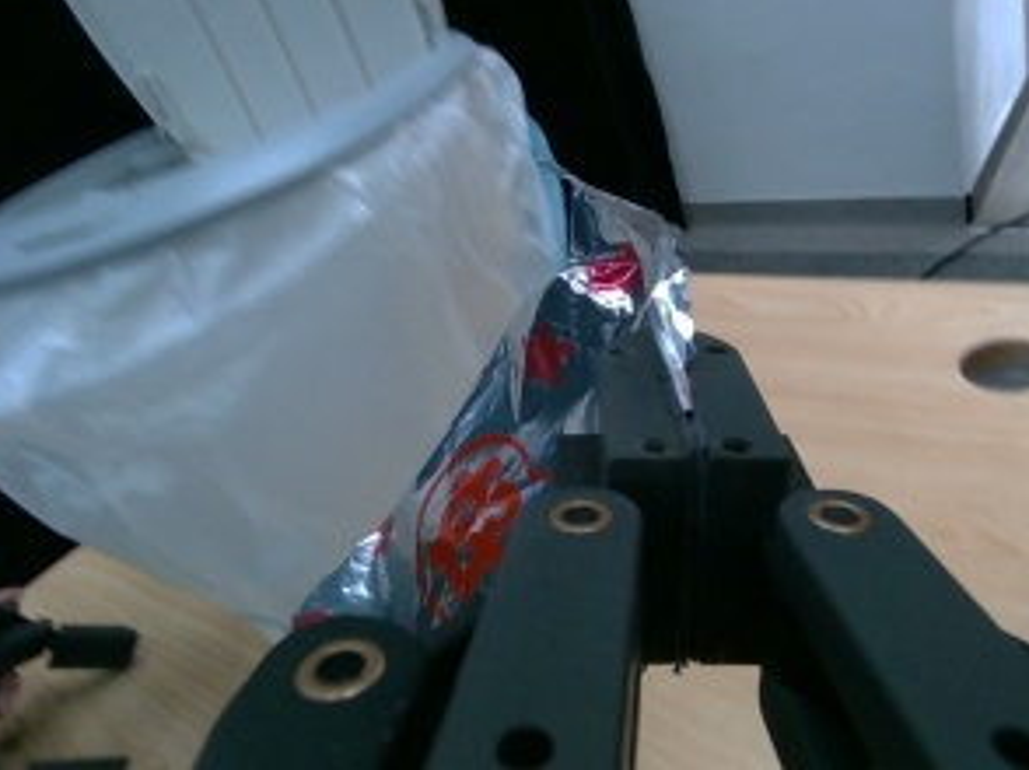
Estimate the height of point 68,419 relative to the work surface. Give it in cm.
20.4 cm
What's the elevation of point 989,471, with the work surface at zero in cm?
0.0 cm
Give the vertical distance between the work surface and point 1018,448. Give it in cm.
0.0 cm
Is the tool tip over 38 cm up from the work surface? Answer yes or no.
no
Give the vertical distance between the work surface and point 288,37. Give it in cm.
27.2 cm
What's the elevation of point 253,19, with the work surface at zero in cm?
28.3 cm
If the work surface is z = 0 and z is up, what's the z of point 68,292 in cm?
23.5 cm
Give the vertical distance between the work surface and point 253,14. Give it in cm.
28.5 cm
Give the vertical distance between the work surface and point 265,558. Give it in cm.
13.4 cm
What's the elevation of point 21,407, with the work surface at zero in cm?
21.2 cm
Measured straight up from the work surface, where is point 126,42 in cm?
29.2 cm
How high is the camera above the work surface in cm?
28.0 cm
